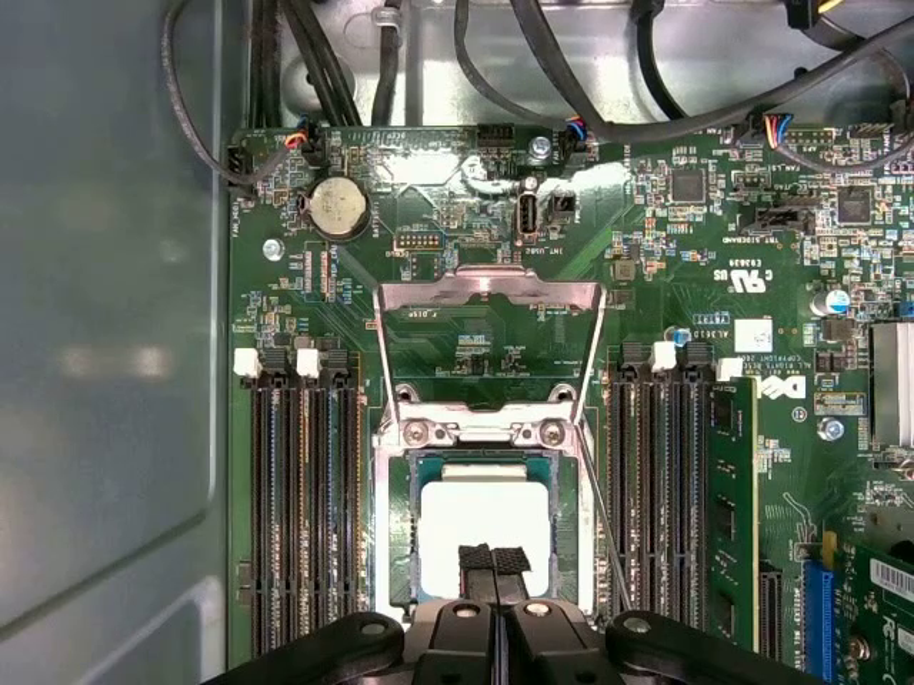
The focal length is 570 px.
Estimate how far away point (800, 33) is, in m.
0.211
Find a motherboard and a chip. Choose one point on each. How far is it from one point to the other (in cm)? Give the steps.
Motherboard: pixel (557, 346), depth ≈ 19.8 cm
Chip: pixel (854, 200), depth ≈ 19.6 cm
Offset across the image ≈ 11.6 cm
Depth offset = 19.8 − 19.6 = 0.2 cm
Distance = √(offset across the image² + depth offset²) = √(11.6² + 0.2²) = 11.6 cm
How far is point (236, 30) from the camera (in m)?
0.204
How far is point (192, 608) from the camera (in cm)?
18.1
